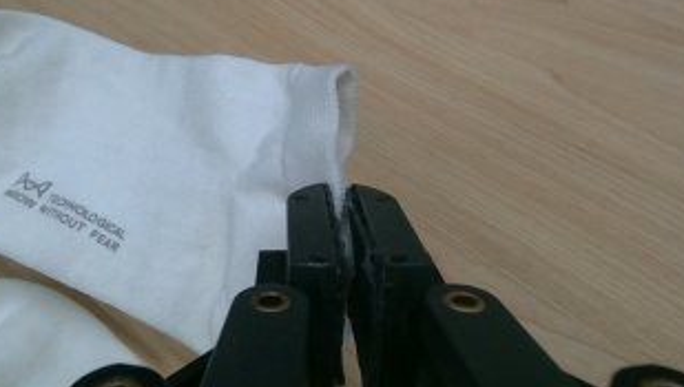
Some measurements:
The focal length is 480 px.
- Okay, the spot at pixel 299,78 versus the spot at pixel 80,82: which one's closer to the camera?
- The spot at pixel 299,78.
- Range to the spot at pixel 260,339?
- 61 mm.
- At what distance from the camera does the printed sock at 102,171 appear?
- 138 mm.
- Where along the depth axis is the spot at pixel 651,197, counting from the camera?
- 172 mm.
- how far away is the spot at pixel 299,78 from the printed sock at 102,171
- 66 mm.
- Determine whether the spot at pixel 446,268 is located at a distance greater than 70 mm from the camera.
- Yes.
